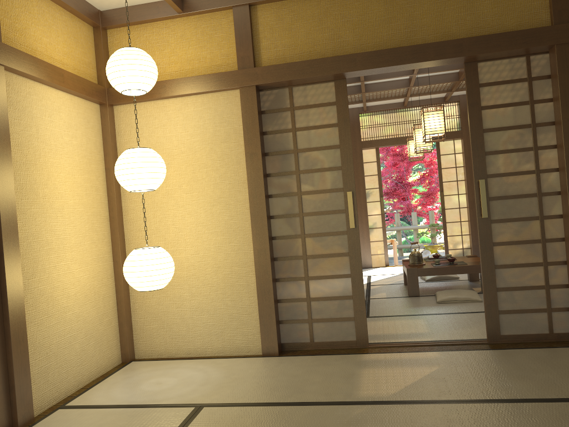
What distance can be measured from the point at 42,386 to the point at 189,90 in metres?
2.47

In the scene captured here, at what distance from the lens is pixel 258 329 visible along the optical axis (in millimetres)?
4128

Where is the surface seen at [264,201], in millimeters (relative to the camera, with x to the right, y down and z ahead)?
(-167, -98, 4050)

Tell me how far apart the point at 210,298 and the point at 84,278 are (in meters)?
1.02

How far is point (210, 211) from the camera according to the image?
4184 millimetres

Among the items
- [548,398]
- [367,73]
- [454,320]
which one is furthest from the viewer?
[454,320]

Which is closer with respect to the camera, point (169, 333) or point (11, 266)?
point (11, 266)

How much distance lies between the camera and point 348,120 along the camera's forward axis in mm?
4082

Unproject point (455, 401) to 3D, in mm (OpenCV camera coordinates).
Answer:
(976, 1075, 2816)

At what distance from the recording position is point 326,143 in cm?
413

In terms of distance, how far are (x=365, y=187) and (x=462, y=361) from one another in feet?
19.9

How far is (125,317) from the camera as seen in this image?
4233 mm

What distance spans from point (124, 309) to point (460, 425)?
286 cm

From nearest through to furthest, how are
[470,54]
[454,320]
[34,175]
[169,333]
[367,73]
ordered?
1. [34,175]
2. [470,54]
3. [367,73]
4. [169,333]
5. [454,320]

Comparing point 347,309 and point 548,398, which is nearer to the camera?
point 548,398

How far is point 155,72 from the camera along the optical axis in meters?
3.54

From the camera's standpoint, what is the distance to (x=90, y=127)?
13.4 feet

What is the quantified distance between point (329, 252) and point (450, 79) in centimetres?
452

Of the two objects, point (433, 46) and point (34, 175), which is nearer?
point (34, 175)

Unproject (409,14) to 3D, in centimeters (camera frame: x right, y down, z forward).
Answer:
(98, -156, 387)

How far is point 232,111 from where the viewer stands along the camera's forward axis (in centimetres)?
414

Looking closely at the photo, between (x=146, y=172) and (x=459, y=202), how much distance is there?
6.99 m

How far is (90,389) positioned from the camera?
358 cm
